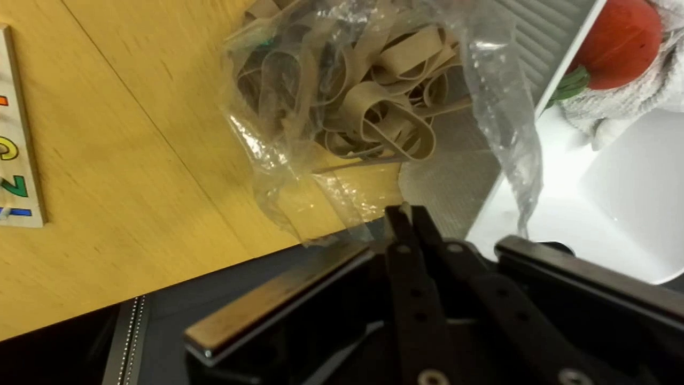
Input: Estimate the depth separation of pixel (253, 247) relative to pixel (193, 96).
Output: Roughly 156 mm.
Input: What's the depth of pixel (640, 90) in this frame?
Output: Roughly 358 mm.
Input: What distance is pixel (45, 283) from the camera at?
Output: Roughly 487 mm.
